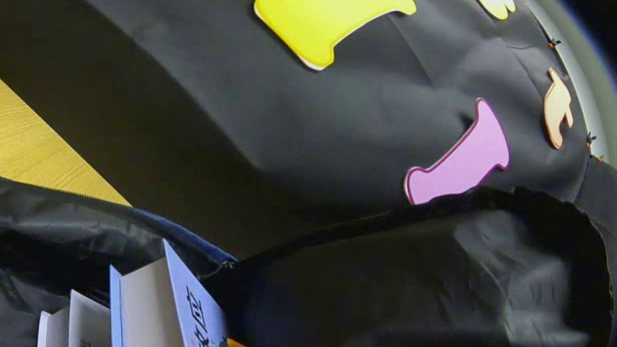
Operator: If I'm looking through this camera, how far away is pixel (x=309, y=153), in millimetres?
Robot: 448 mm
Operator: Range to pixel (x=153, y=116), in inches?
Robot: 14.5 in
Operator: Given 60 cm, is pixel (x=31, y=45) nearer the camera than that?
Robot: yes
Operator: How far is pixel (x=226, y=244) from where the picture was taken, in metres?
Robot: 0.442 m
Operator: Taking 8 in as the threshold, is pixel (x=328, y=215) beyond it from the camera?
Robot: yes
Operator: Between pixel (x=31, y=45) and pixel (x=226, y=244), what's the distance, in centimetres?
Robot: 43.7 cm
